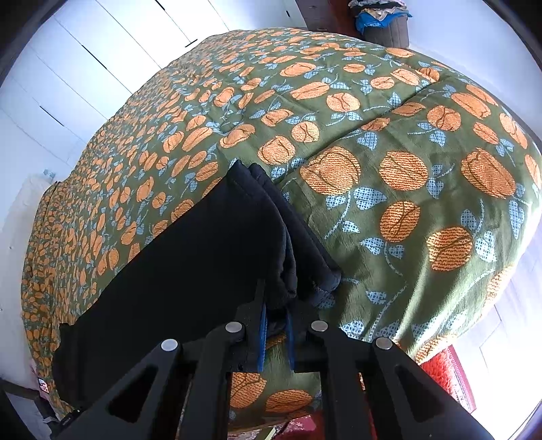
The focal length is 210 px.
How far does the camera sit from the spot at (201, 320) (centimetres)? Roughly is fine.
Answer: 13 centimetres.
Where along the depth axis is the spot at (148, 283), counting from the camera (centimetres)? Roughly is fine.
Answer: 17 centimetres.
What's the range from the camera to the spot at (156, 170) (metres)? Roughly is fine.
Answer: 0.28 metres.
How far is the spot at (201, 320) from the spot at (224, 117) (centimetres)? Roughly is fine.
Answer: 26 centimetres.
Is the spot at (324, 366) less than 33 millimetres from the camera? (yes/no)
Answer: No.
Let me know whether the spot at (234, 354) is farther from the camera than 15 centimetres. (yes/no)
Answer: No.
